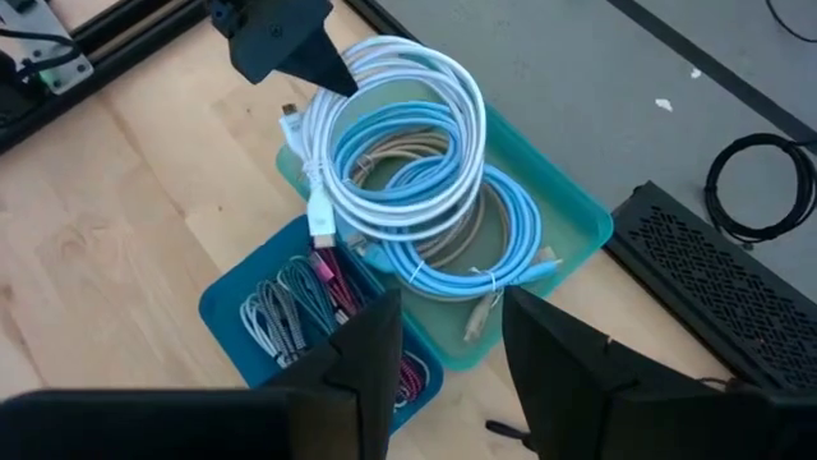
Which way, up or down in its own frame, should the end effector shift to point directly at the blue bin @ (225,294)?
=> down
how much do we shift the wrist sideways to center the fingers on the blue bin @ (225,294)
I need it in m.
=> 0.173 m to the left
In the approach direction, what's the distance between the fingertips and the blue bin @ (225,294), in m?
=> ~0.224 m
